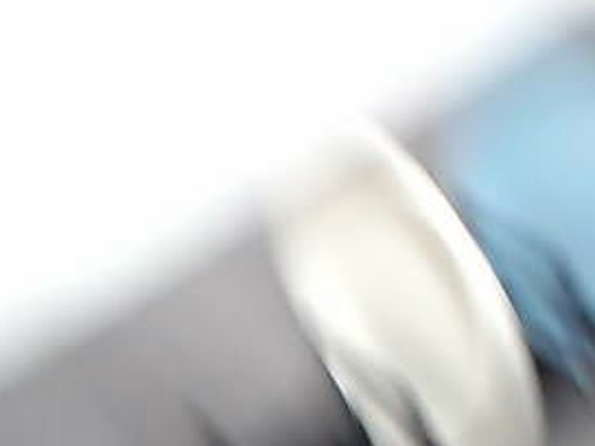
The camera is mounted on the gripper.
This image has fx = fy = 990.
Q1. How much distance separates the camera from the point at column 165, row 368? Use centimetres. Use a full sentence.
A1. In camera coordinates, the point at column 165, row 368 has a depth of 79.0 cm.

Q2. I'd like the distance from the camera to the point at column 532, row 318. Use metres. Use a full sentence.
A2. From the viewpoint of this photo, the point at column 532, row 318 is 0.660 m away.

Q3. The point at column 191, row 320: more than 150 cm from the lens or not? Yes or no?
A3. no

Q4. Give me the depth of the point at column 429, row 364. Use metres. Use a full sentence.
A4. The point at column 429, row 364 has a depth from the camera of 0.595 m.

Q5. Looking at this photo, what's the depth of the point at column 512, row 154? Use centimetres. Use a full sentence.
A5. In this image, the depth of the point at column 512, row 154 is roughly 68.1 cm.

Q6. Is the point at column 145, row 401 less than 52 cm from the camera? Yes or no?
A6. no

